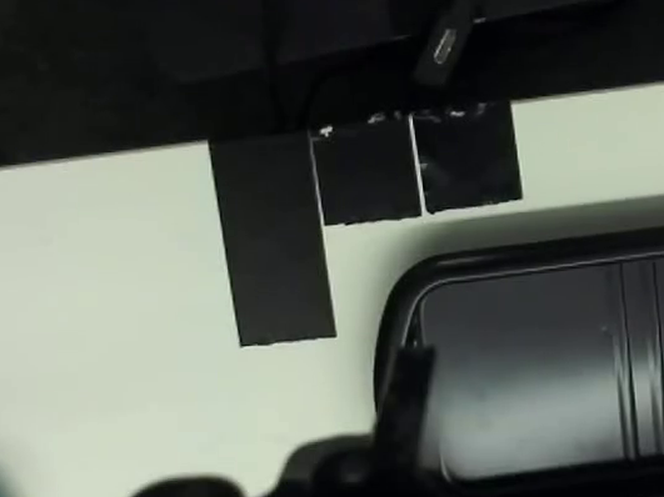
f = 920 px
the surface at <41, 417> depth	52 centimetres
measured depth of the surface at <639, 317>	46 centimetres
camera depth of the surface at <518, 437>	48 centimetres
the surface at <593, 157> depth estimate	46 centimetres
